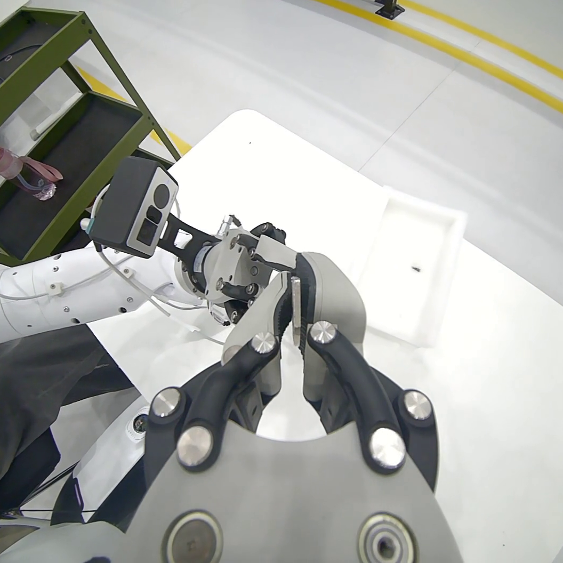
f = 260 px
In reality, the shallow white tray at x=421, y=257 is 165 mm wide.
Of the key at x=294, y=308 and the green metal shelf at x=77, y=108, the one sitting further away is the green metal shelf.
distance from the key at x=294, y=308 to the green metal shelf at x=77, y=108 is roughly 1308 mm
